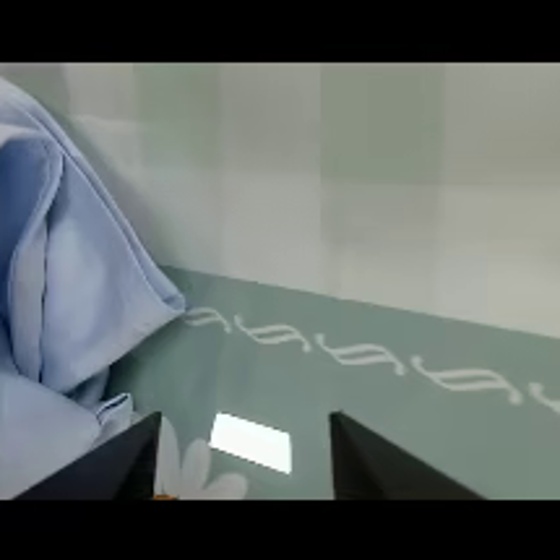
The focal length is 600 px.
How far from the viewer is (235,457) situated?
0.266 meters

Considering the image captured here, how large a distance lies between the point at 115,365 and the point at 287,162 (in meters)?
0.148

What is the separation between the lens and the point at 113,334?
0.273 metres

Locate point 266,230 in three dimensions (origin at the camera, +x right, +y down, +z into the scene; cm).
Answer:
(-0.5, -1.9, 22.6)

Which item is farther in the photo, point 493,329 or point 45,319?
point 45,319

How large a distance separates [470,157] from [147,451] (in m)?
0.126

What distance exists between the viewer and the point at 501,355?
18.8 centimetres

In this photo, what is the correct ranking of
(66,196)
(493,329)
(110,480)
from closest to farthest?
(110,480) → (493,329) → (66,196)

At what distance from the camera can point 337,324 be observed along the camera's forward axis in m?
0.218

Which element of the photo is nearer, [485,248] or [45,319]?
[485,248]

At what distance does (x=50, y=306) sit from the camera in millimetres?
283

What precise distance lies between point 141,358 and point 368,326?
0.125m

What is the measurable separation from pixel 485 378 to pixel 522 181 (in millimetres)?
62

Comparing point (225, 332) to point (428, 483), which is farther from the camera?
point (225, 332)

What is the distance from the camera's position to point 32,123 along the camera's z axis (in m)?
0.271

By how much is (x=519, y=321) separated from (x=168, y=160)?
144mm

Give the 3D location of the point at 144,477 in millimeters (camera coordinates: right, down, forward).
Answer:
(-39, 57, 167)

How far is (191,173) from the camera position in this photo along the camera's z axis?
0.780 ft

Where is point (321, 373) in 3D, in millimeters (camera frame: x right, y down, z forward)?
(16, 36, 227)

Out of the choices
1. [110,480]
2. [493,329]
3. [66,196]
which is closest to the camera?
[110,480]

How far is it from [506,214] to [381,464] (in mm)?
80

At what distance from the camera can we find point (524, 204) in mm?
174

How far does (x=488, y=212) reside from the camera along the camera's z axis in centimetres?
18.0
